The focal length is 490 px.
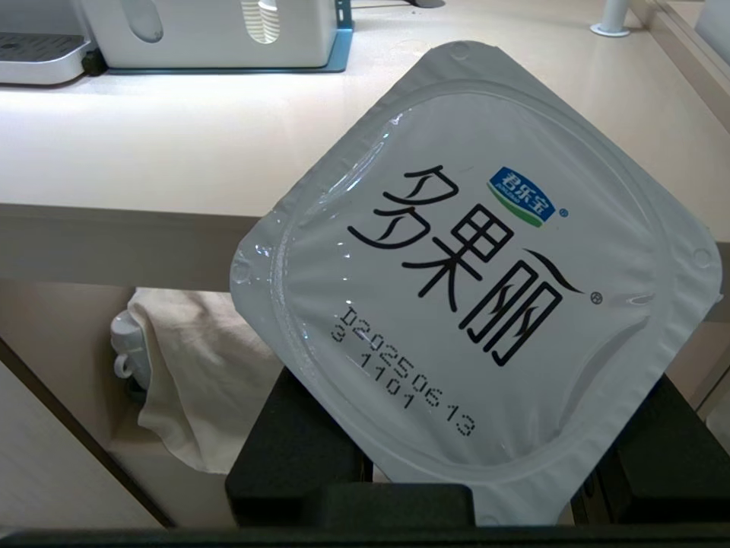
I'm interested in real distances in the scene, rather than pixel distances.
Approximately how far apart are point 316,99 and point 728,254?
1.437ft

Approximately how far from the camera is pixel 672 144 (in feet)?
1.535

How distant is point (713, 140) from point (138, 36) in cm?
65.6

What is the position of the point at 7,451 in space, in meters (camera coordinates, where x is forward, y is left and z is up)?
(0.832, 0.554, -0.277)

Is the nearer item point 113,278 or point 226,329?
point 113,278

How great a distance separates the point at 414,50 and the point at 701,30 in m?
0.388

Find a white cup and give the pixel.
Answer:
[477,282]

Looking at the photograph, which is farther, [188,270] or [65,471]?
[65,471]

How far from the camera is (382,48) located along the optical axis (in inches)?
26.99

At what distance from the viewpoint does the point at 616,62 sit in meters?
0.624

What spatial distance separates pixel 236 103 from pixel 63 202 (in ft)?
0.698

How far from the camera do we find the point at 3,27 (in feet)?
2.257

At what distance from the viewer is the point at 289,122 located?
534mm

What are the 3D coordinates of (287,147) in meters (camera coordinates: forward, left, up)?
(0.499, 0.075, 0.124)

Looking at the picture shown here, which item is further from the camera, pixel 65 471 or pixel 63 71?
pixel 65 471

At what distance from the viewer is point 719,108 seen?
1.630 ft

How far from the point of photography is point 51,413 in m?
0.718

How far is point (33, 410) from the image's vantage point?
0.716 meters
